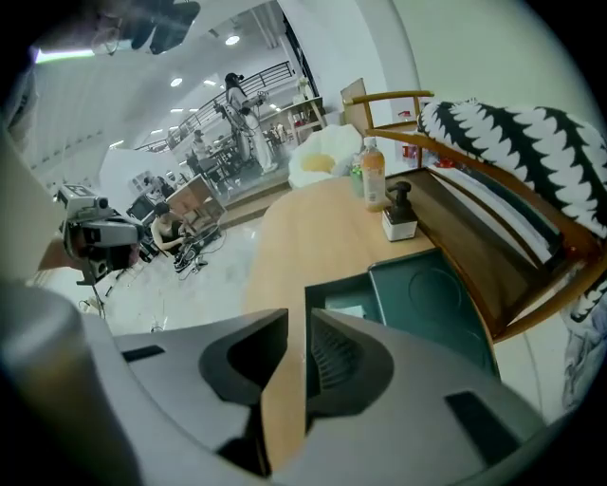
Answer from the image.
<question>Which one is more in the foreground, the container at (421, 290) or the worktop at (304, 228)?</question>
<answer>the container</answer>
<question>I'd like to know the distance between point (419, 179) and the container at (421, 290). Use metres.</question>
<answer>about 0.584 metres</answer>
<question>Now find how far the worktop at (304, 228) is from point (384, 119). Use metres.</question>
<answer>about 0.957 metres</answer>
<question>Estimate the distance from the camera to the bottle at (373, 175). Use metres.</question>
<answer>about 0.337 metres</answer>
<question>What's the camera depth reading for point (384, 119) in metres?</question>
<answer>about 0.693 metres</answer>
<question>Point (323, 231) from the bottle at (373, 175), distance in metres?</question>
<answer>about 0.217 metres</answer>
<question>What distance is point (303, 304) from the camera at in metres?</question>
<answer>about 0.299 metres</answer>
<question>Which sits in front relative to the camera, point (286, 118) or point (419, 179)?</question>
<answer>point (419, 179)</answer>
